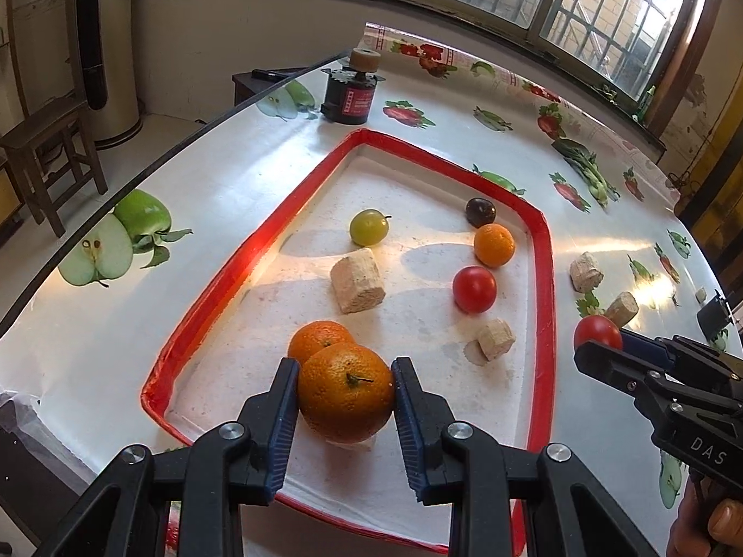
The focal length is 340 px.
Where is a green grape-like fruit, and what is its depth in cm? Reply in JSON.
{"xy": [368, 227], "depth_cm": 23.2}
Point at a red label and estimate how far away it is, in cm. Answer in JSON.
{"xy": [356, 104], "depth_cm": 34.8}
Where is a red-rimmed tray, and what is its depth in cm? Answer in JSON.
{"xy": [272, 288], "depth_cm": 20.9}
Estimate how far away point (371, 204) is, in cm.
27.7
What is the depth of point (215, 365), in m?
0.171
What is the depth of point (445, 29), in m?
0.999
